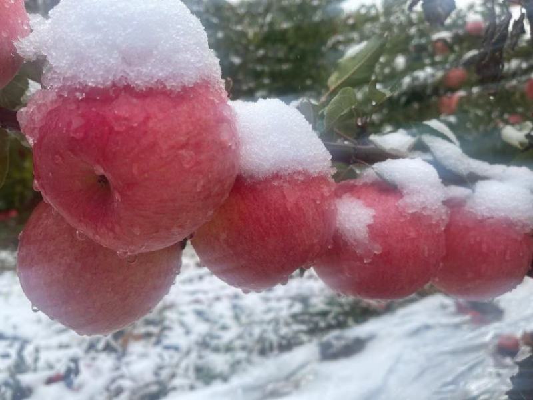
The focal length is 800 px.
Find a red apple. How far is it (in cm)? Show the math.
Pixel: (132, 160)
Endpoints: (34, 152), (236, 168)
Span in the image = √((236 − 34)² + (168 − 152)²) = 203 px
True span ≈ 8.3 cm
Depth = focal length × true span / span in the image = 800 × 8.3 / 203 = 32.7 cm
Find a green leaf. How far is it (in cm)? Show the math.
Pixel: (358, 66)
Endpoints: (330, 91), (386, 40)
Span in the image = √((386 − 330)² + (91 − 40)²) = 76 px
True span ≈ 4.8 cm
Depth = focal length × true span / span in the image = 800 × 4.8 / 76 = 50.5 cm
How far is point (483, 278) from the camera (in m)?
0.466
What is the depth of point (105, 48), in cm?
32.1
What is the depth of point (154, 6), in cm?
32.8
